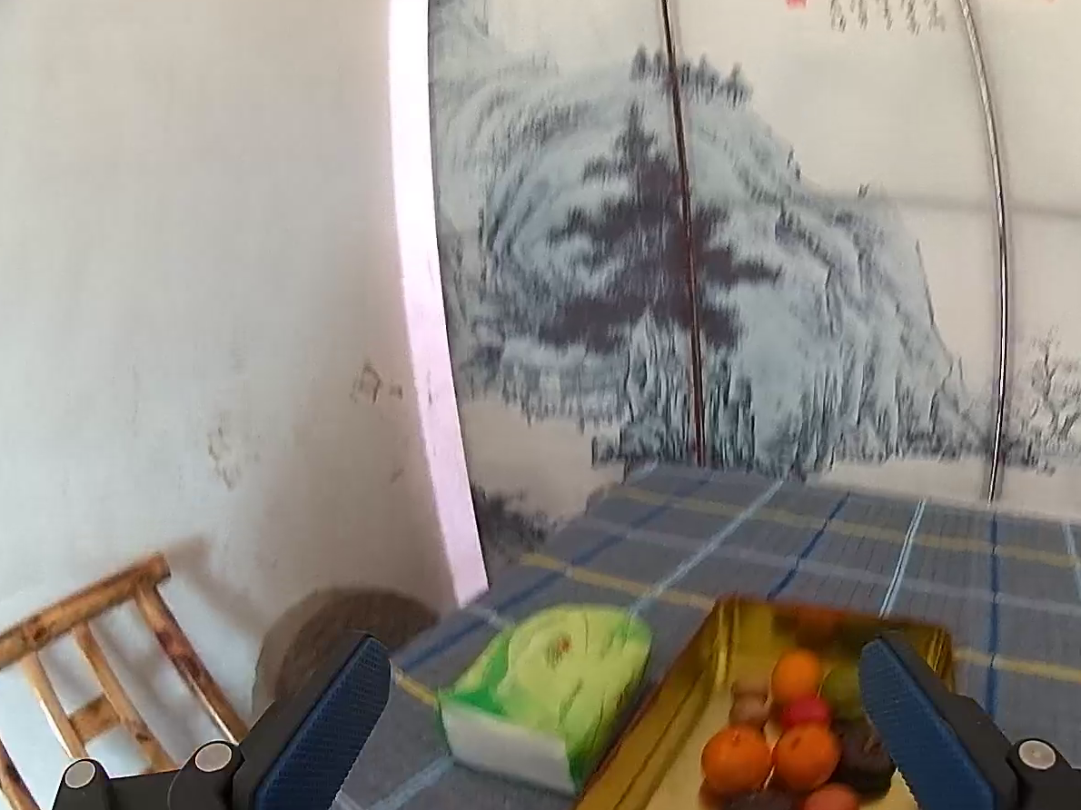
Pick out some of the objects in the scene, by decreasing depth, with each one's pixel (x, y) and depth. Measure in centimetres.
- orange fruit: [797, 675], 33.8 cm
- green fruit: [840, 687], 32.3 cm
- red fruit: [814, 709], 31.0 cm
- green tissue pack: [542, 702], 29.3 cm
- orange fruit: [737, 759], 27.4 cm
- orange fruit: [806, 756], 27.1 cm
- dark brown fruit: [865, 765], 26.5 cm

